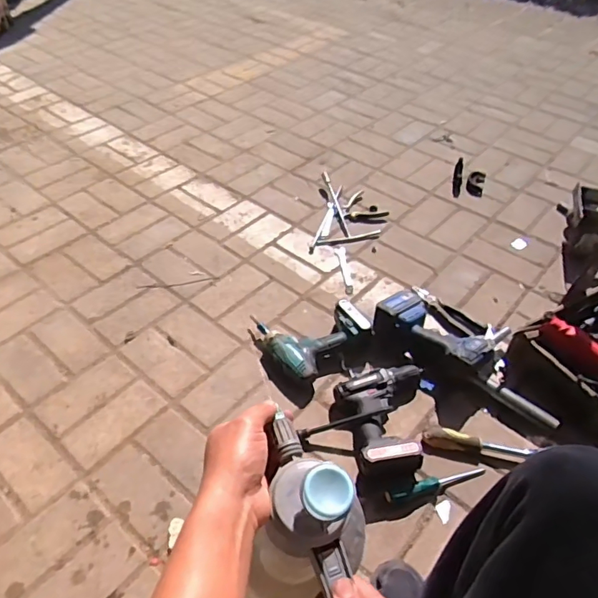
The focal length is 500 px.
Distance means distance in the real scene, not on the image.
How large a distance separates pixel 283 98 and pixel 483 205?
0.889m

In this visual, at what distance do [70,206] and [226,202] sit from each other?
1.419 ft

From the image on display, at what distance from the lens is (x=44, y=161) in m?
1.552

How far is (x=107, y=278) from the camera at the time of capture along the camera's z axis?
1.213 metres

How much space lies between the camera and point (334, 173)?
152.2 centimetres

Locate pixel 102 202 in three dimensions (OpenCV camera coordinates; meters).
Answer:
(-0.555, -0.272, 1.405)

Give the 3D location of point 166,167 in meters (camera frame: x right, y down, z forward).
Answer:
(-0.408, -0.404, 1.535)

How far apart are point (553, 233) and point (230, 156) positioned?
3.185 ft

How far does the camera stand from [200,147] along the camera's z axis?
1.621 m

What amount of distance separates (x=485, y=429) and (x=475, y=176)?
0.798 m

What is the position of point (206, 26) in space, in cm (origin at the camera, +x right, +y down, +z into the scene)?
(-42.6, -126.0, 230.9)

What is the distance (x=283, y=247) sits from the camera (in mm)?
1300

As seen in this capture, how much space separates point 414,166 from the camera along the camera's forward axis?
60.92 inches

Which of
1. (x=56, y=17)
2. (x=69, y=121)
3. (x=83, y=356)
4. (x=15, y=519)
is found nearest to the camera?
(x=15, y=519)

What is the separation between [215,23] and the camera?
234.6cm

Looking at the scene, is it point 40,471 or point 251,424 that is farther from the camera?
point 40,471

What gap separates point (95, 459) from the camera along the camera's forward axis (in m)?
0.892

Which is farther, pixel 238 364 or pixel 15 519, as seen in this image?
pixel 238 364

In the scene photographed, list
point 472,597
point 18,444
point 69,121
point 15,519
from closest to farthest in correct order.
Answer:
1. point 472,597
2. point 15,519
3. point 18,444
4. point 69,121

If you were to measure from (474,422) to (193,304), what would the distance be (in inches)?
26.09

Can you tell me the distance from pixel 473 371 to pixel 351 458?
11.53 inches

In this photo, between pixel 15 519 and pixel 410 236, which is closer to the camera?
pixel 15 519

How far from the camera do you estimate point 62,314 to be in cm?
112.6
